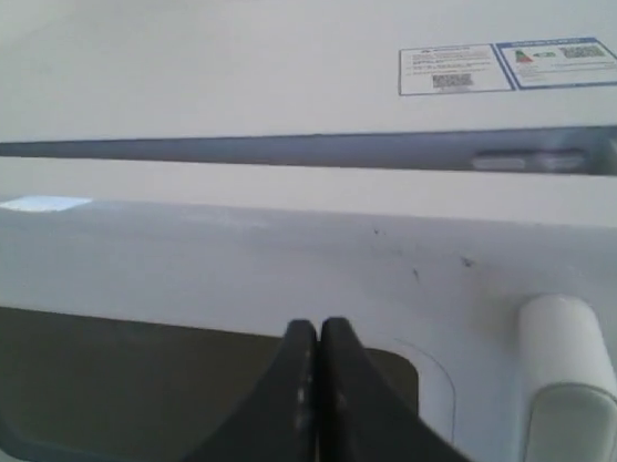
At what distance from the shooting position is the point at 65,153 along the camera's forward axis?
0.726 ft

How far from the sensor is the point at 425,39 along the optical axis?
28.3 centimetres

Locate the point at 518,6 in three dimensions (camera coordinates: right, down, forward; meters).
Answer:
(0.126, -0.135, 0.322)

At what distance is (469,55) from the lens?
0.823 ft

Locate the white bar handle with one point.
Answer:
(566, 401)

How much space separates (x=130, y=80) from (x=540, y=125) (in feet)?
0.661

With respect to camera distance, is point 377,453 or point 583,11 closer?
point 377,453

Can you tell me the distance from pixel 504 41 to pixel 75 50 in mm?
263

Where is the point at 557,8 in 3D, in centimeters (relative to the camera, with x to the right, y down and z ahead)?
(14.2, -12.7, 30.7)

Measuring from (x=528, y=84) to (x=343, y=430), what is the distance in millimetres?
179

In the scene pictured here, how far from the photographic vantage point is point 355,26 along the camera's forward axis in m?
0.328

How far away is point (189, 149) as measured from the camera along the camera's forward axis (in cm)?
21.0

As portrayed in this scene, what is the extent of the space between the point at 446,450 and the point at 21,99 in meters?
0.276

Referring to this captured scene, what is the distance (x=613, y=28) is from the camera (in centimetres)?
26.1

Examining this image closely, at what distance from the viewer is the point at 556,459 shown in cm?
13.6

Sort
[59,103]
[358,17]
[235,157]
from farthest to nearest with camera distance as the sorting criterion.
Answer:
1. [358,17]
2. [59,103]
3. [235,157]

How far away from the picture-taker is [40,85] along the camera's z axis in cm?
29.3

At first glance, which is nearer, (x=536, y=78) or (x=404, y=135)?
(x=404, y=135)
